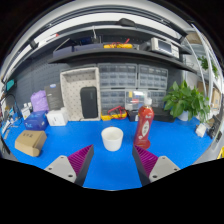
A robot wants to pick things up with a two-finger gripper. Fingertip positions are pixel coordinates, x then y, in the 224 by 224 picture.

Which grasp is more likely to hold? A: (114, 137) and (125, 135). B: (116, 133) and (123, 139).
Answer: A

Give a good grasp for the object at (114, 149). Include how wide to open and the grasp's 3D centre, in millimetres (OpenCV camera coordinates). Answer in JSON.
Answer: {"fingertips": [[102, 144], [124, 141]], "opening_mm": 90, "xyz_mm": [3, 128, 340]}

